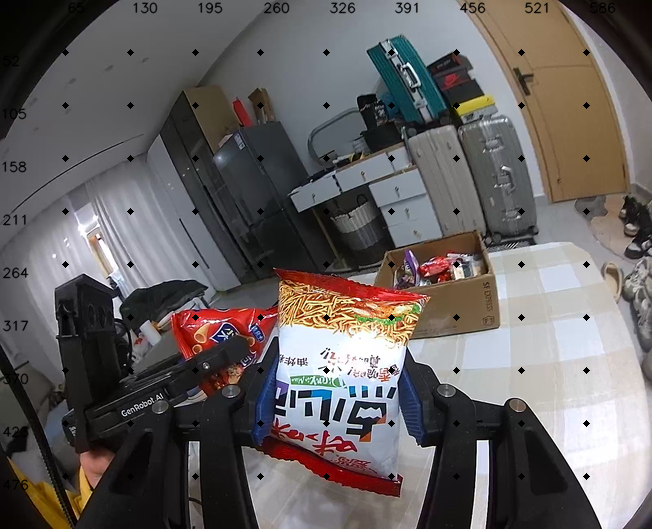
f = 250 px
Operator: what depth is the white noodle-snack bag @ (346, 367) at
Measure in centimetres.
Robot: Somewhere near 9.6 centimetres.
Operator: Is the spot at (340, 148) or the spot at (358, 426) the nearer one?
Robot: The closer one is the spot at (358, 426).
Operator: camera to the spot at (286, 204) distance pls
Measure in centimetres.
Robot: About 210.7 centimetres.
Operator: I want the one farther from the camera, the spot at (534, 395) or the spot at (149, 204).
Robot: Farther: the spot at (149, 204)
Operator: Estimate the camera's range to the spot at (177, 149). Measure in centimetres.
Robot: About 231.4 centimetres from the camera.
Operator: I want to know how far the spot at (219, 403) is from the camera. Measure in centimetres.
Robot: Roughly 7.0 centimetres.
